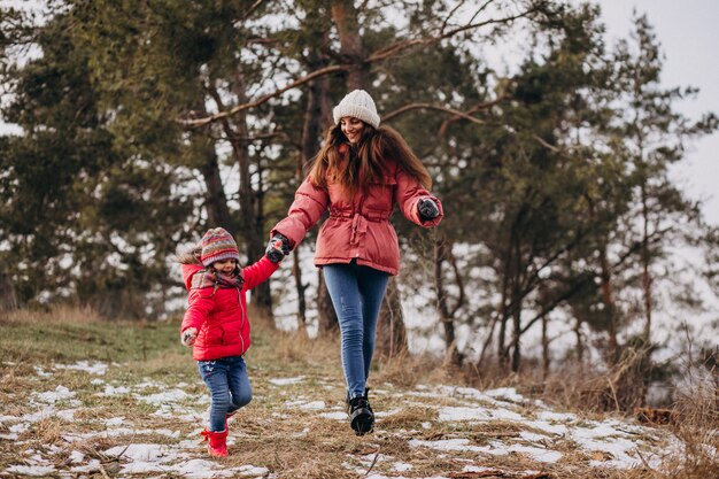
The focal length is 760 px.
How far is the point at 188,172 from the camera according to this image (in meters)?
18.0

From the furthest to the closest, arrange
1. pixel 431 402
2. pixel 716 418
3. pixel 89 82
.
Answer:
pixel 89 82, pixel 431 402, pixel 716 418

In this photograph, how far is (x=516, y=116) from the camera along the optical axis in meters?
14.0

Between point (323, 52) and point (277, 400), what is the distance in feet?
21.2

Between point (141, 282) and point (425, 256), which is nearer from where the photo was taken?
point (425, 256)

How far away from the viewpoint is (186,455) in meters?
4.18

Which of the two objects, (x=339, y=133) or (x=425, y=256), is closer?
(x=339, y=133)

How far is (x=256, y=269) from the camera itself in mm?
4543

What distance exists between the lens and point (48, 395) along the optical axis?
5707 millimetres

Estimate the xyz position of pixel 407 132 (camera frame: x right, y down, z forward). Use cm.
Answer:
(112, -251, 1784)

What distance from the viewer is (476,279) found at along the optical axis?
2352cm

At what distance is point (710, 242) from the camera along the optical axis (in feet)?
64.3

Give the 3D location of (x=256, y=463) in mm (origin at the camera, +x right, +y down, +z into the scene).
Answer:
(-532, 1159, 3934)

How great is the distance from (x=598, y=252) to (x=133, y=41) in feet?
48.4

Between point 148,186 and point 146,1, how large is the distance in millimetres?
7788

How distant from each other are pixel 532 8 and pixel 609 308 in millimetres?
11125

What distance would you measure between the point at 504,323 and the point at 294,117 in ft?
26.2

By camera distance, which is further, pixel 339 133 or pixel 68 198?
pixel 68 198

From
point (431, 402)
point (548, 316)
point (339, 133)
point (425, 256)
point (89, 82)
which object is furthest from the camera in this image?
point (548, 316)

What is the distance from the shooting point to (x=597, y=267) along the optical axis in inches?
823

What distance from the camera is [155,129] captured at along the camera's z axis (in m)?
11.9

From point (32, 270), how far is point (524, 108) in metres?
10.5

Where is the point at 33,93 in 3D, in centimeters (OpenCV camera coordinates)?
(-621, -278, 1450)
